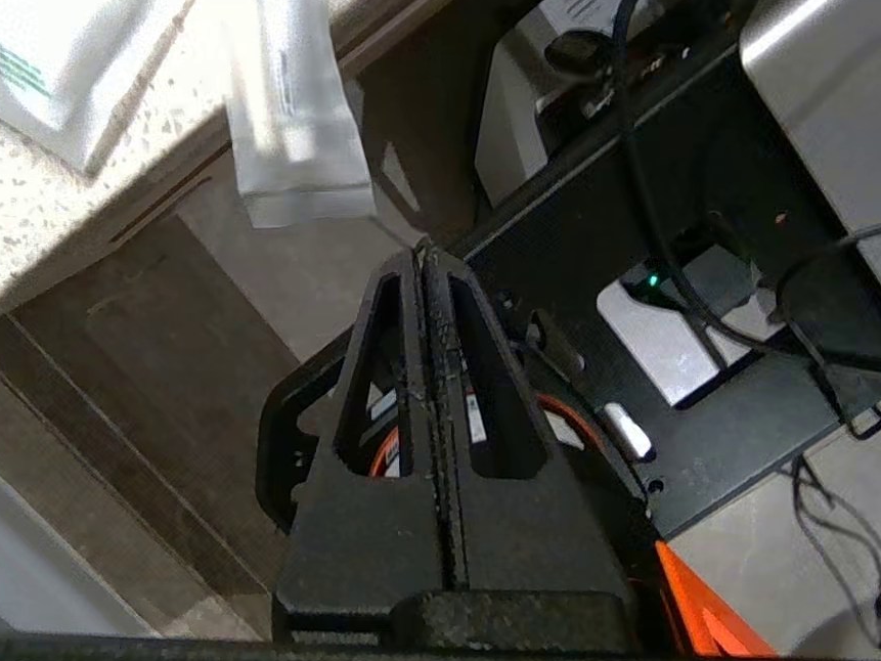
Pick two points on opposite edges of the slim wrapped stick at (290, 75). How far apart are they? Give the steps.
Actual span ≈ 3.3 cm
Endpoints: (231, 87), (338, 67)
Apparent span = √((338 - 231)² + (87 - 67)²) = 109 px
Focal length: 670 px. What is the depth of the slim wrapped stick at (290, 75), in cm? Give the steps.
Depth = focal length · actual span / apparent span = 670 · 3.3 / 109 = 20.3 cm
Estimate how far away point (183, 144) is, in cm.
21.7
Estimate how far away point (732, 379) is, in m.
0.260
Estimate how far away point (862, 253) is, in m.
0.236
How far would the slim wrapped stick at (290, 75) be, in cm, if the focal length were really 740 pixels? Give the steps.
Depth = focal length · actual span / apparent span = 740 · 3.3 / 109 = 22.4 cm
